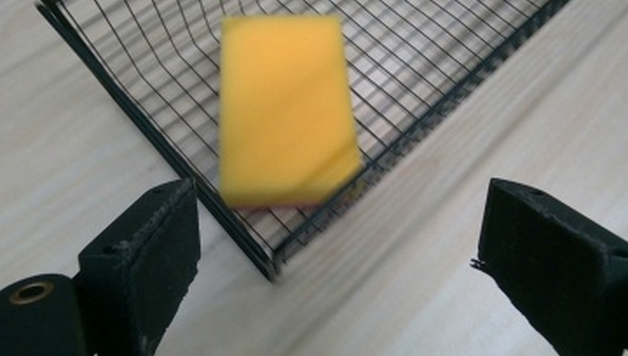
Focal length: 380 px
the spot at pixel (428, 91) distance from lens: 240 millimeters
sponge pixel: (286, 109)
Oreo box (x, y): Not visible
